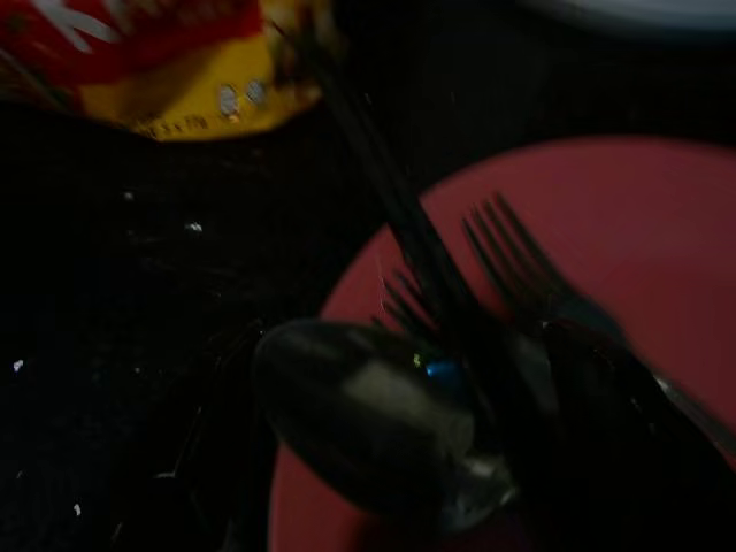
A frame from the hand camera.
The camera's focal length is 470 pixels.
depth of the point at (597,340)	0.091 meters.
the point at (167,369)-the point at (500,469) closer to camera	The point at (500,469).
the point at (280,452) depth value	0.101 meters.
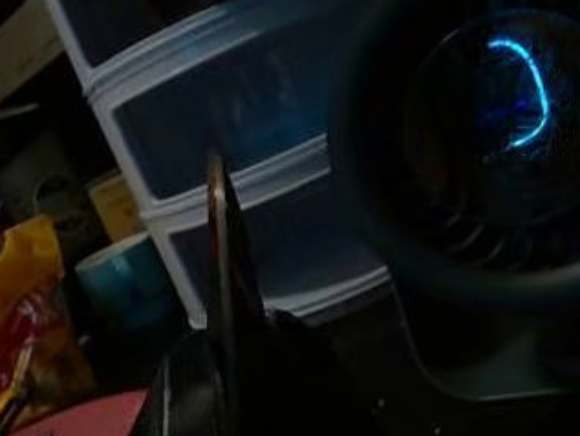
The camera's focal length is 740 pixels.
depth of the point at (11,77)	0.992 meters.
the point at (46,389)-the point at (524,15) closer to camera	The point at (524,15).
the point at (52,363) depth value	0.560 meters.
